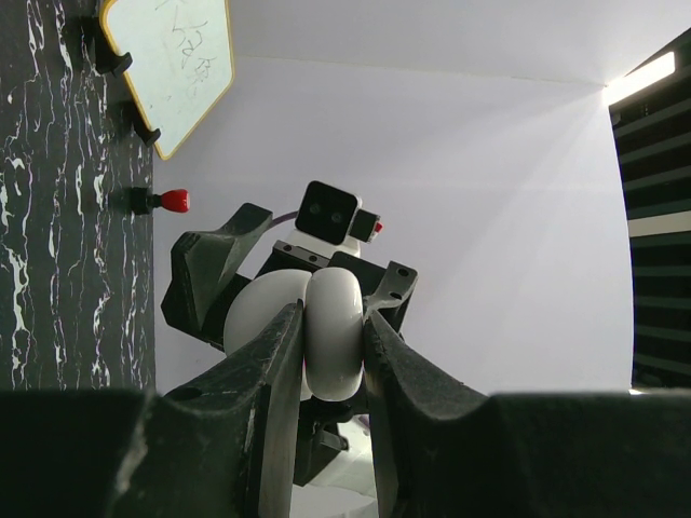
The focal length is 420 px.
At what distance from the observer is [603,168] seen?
0.904 metres

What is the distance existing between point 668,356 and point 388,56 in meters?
1.906

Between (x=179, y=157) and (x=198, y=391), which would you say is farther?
(x=179, y=157)

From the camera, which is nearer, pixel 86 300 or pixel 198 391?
pixel 198 391

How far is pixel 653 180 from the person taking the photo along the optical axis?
199.1cm

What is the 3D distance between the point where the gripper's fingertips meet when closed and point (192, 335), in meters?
0.126

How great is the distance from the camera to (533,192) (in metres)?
0.872

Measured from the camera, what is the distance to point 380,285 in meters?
0.260

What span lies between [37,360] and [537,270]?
0.828 meters

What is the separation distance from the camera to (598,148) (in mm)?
910

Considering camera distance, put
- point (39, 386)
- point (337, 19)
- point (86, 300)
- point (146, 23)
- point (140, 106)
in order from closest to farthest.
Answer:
point (39, 386), point (86, 300), point (146, 23), point (140, 106), point (337, 19)

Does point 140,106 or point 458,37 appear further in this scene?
point 458,37

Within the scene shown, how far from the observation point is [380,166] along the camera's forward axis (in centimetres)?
83.4

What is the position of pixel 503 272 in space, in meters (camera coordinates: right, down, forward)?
(0.331, 0.021, 0.843)

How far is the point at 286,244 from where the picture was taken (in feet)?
1.010

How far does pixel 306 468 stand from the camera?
0.345 metres

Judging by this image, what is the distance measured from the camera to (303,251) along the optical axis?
305 millimetres

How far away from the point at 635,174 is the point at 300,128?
6.737ft

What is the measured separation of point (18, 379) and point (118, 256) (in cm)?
24.8

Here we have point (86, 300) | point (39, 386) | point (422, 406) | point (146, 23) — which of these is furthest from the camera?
point (146, 23)

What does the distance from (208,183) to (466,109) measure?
0.543m

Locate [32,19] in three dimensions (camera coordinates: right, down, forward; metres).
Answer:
(-0.257, -0.204, 0.353)

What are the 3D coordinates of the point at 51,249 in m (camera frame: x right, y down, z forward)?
(-0.256, -0.011, 0.375)

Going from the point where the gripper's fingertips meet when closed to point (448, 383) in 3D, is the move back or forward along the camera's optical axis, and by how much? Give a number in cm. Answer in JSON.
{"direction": "back", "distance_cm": 6.8}

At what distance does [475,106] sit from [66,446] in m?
0.964

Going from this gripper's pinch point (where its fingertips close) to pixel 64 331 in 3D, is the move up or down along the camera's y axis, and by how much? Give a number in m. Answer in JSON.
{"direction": "down", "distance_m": 0.047}

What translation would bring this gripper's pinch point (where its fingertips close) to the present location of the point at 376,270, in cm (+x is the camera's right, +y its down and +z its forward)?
(2.8, -1.3, 14.1)
